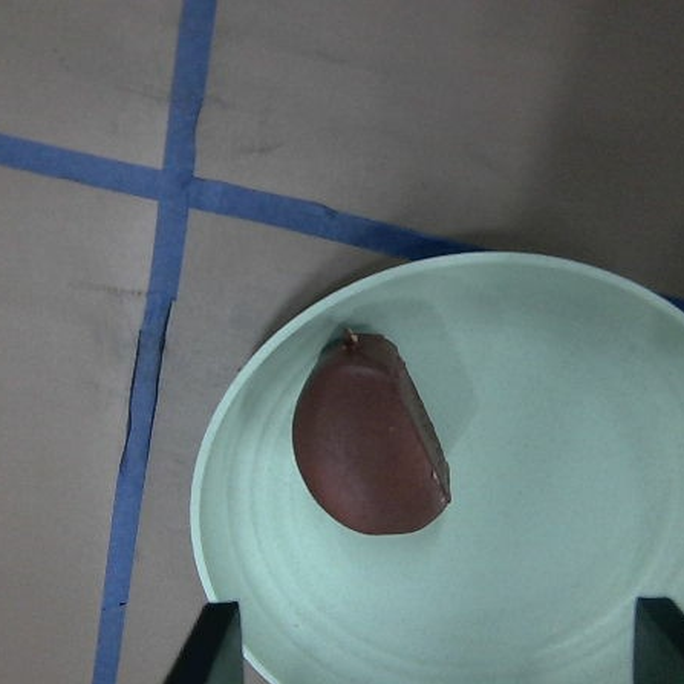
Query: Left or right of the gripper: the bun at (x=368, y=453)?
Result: Left.
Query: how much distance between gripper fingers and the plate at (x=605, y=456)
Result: 12.1 centimeters.
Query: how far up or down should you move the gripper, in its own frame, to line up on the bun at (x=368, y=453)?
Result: 2.5 centimeters up.
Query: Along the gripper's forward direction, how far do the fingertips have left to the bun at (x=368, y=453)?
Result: 6.0 centimeters.
